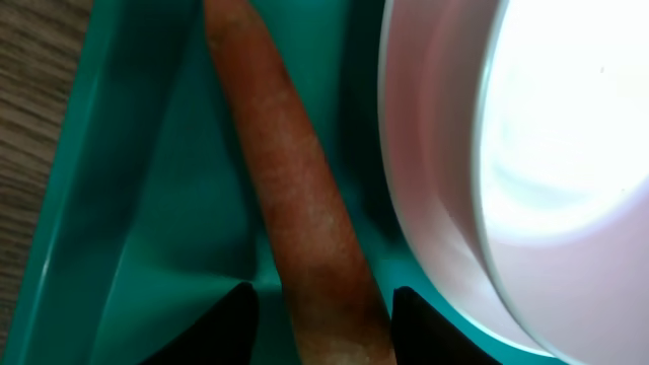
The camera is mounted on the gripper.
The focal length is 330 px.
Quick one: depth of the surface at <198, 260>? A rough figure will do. 4 inches
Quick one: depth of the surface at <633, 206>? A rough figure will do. 4 inches
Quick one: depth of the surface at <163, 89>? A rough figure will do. 3 inches
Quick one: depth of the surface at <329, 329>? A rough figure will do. 3 inches
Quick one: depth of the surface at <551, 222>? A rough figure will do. 4 inches
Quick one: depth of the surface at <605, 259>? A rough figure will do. 4 inches
